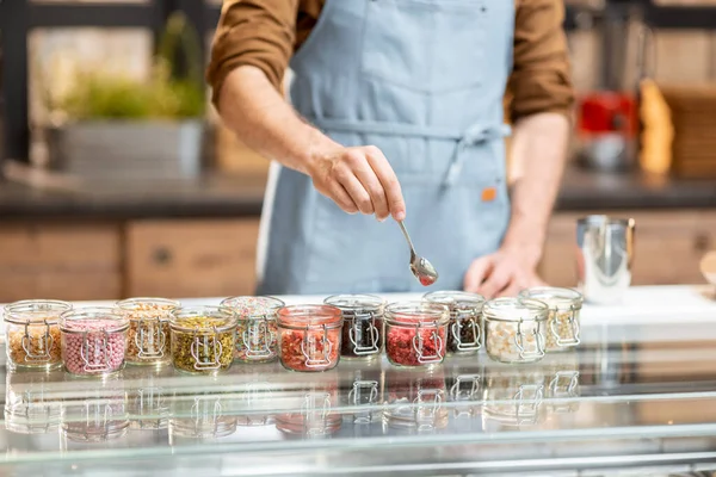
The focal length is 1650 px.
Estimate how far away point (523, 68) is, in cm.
268.1
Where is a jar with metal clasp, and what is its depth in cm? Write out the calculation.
Position in the image: (203, 339)
Edge pixels: (195, 372), (211, 307)
Apparent size = sqrt((211 - 195)^2 + (372 - 307)^2) = 67 px
Actual size ≈ 7.6 cm
Distance from the camera = focal length * actual size / apparent size = 1650 * 7.6 / 67 = 187.2 cm
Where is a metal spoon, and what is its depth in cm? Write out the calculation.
Position in the image: (420, 262)
Edge pixels: (399, 222), (431, 284)
Apparent size = sqrt((431 - 399)^2 + (284 - 222)^2) = 70 px
Actual size ≈ 8.6 cm
Distance from the camera = focal length * actual size / apparent size = 1650 * 8.6 / 70 = 202.7 cm
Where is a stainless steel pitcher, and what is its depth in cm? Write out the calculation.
Position in the image: (604, 258)
Edge pixels: (603, 303), (605, 216)
Apparent size = sqrt((605 - 603)^2 + (303 - 216)^2) = 87 px
Actual size ≈ 12.0 cm
Distance from the camera = focal length * actual size / apparent size = 1650 * 12.0 / 87 = 227.6 cm
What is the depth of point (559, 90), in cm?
267.0
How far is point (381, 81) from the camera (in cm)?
247.6
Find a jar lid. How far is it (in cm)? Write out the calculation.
Position in the image: (93, 320)
Edge pixels: (60, 320), (128, 320)
Apparent size = 128 - 60 = 68 px
Actual size ≈ 7.7 cm
Distance from the camera = focal length * actual size / apparent size = 1650 * 7.7 / 68 = 186.8 cm
